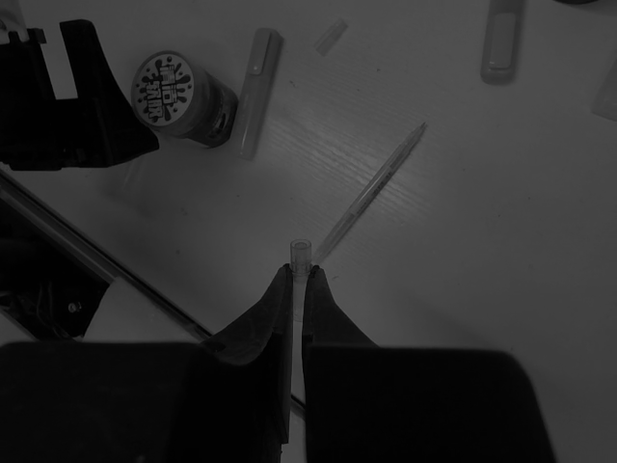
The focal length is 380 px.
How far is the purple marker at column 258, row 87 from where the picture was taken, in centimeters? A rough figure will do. 33 centimetres
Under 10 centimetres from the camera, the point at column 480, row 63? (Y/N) N
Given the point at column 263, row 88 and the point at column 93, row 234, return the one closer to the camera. the point at column 263, row 88
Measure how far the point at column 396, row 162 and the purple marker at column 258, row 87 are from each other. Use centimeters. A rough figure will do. 14 centimetres
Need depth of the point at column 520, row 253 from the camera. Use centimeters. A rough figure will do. 28 centimetres
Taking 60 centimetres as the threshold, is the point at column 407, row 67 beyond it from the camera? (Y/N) N
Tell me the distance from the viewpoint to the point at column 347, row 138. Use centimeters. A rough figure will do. 32 centimetres
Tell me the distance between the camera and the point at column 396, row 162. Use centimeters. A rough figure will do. 30 centimetres
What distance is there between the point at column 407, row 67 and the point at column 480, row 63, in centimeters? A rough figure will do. 6 centimetres
